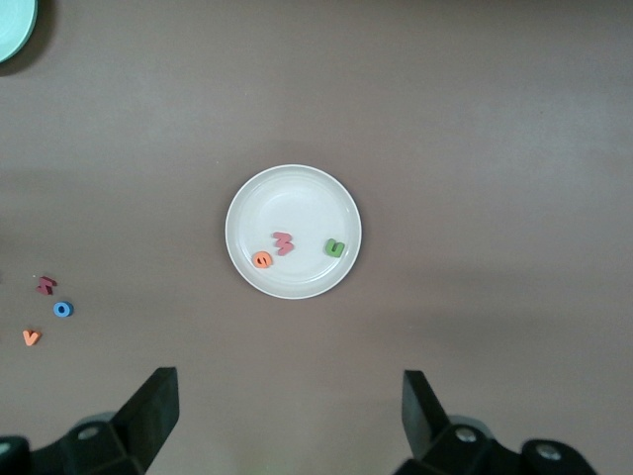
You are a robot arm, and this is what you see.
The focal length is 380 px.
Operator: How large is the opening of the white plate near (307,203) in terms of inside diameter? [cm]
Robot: 18.7
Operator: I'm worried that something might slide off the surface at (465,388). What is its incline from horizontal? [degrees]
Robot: 0
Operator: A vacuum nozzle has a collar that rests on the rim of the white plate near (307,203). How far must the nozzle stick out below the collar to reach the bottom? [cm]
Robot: 1.7
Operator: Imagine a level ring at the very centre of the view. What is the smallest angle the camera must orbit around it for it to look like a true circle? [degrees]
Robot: 9
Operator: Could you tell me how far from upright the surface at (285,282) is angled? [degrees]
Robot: 72
